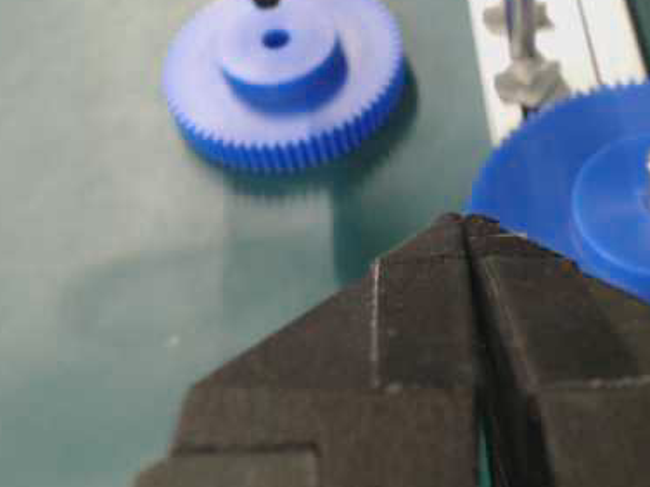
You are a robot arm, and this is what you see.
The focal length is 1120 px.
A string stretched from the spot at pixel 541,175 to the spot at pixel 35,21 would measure 26.8 cm.
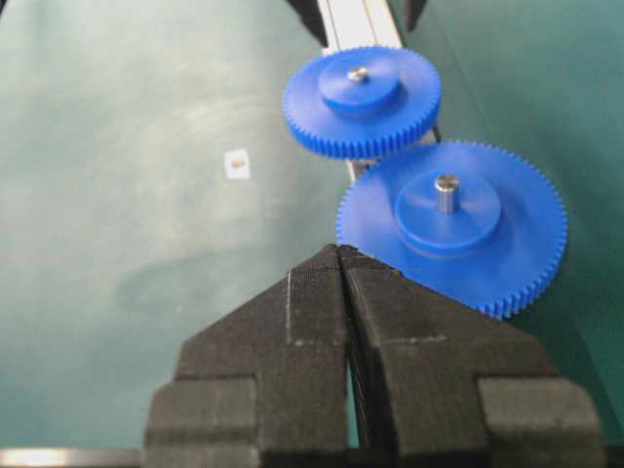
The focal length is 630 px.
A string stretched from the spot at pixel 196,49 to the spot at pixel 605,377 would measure 42.9 cm.
